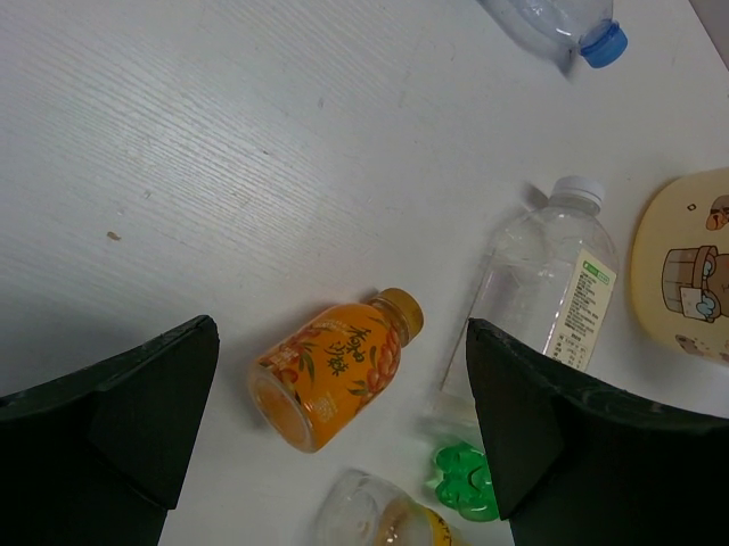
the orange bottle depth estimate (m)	0.238
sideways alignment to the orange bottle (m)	0.019 left
